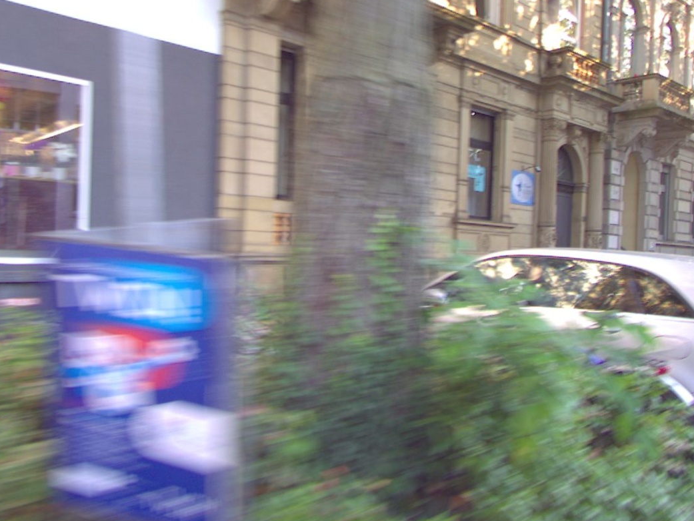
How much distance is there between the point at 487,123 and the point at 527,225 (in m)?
2.34

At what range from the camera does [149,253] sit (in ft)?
7.13

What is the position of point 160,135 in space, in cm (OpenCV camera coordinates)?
(-60, -38, 207)

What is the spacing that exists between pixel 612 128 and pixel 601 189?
4.75 ft

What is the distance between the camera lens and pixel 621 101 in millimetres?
16647

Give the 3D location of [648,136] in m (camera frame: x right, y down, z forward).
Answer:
(7.75, -3.09, 17.82)

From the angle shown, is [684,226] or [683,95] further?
[684,226]

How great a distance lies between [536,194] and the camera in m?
15.1

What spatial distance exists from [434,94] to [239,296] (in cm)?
130

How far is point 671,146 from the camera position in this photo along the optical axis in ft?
60.5

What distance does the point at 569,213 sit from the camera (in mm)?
16558

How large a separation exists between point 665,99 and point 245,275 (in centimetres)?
1715

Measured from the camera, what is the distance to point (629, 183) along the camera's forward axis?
1901 centimetres

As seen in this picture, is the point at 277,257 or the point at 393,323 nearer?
the point at 277,257

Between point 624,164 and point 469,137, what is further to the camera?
point 624,164

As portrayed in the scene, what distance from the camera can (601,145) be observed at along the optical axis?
16.5 meters

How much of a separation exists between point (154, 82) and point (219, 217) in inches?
19.6

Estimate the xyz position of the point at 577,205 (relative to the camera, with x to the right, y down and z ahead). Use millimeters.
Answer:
(5597, -1294, 16696)

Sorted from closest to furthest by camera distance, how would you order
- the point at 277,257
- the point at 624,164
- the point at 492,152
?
1. the point at 277,257
2. the point at 492,152
3. the point at 624,164

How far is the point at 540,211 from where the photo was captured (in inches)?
595

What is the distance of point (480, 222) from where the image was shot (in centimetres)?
1356

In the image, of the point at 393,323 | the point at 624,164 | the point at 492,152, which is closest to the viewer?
the point at 393,323

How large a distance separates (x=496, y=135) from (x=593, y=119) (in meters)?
3.14
